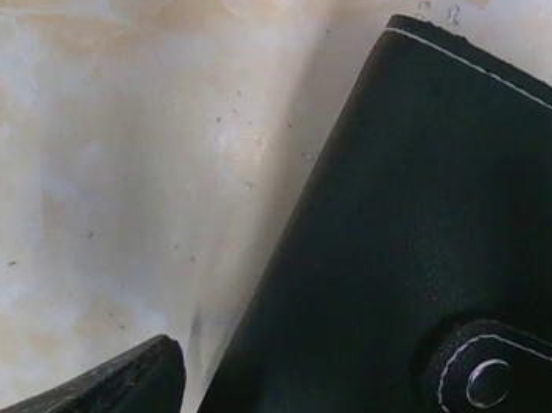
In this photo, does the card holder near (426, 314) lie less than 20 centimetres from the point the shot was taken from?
Yes
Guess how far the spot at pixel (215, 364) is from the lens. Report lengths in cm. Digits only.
16.2
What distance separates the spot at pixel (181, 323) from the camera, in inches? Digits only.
6.3
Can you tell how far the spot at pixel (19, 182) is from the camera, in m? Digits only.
0.159
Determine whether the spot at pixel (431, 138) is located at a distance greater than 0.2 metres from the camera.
No
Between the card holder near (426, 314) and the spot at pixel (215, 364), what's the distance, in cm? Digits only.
6.2
